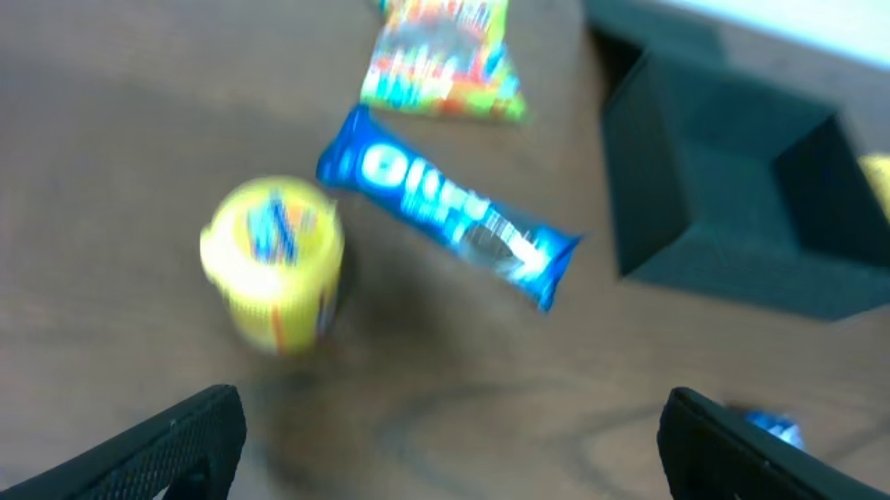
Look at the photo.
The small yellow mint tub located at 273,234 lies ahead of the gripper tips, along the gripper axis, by 10.1 cm.
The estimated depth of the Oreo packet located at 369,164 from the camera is 29.0 cm.
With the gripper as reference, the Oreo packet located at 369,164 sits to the left.
